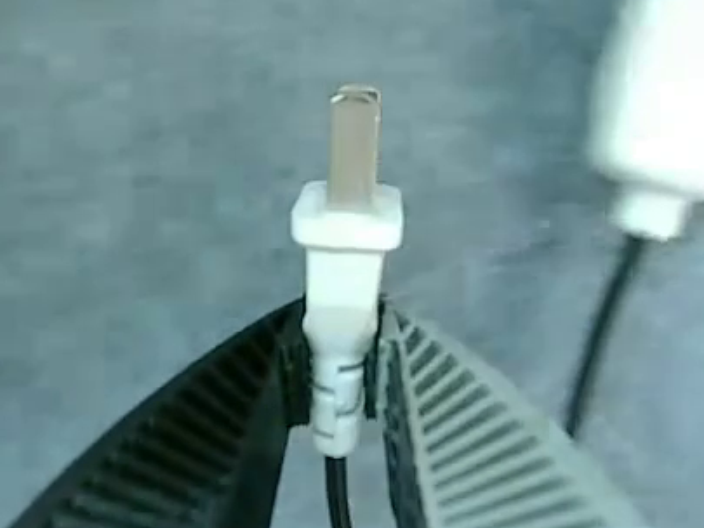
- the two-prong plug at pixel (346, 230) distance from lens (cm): 12
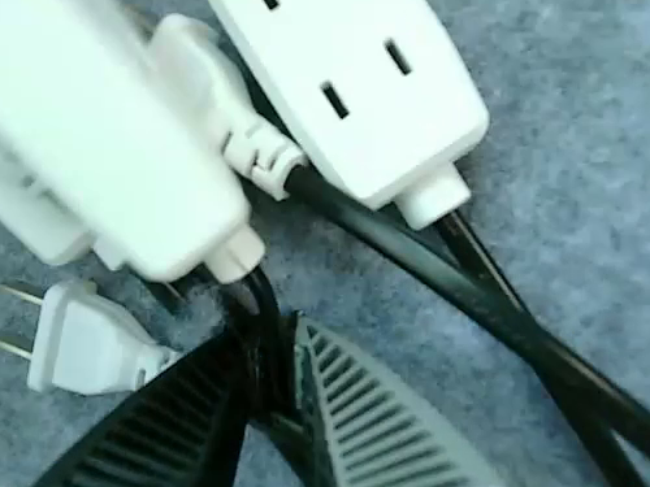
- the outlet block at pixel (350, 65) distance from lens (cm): 10
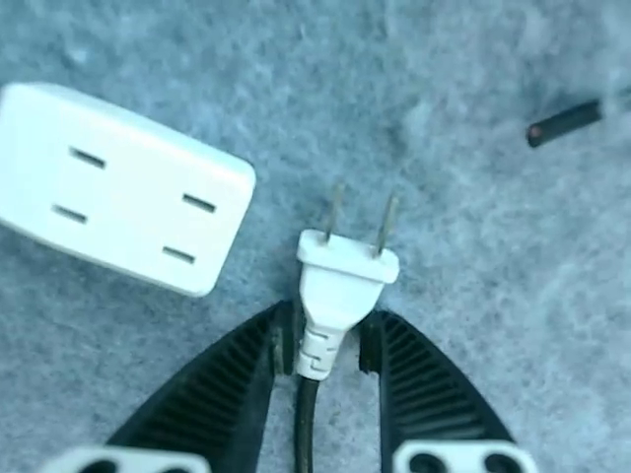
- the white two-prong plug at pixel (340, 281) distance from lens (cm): 10
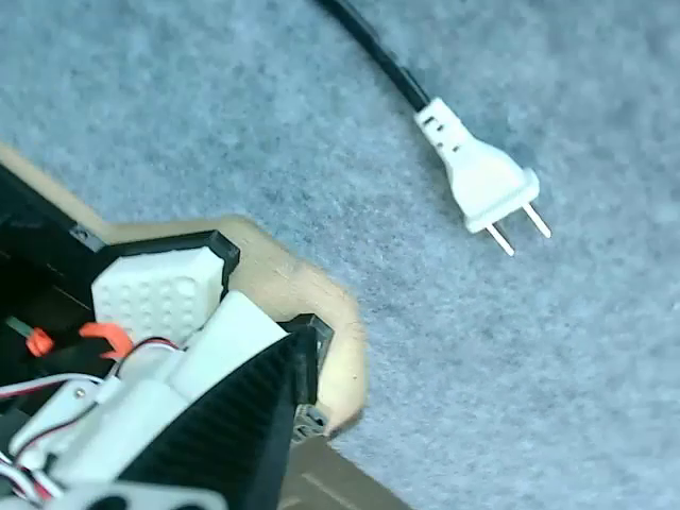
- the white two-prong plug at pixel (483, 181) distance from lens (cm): 14
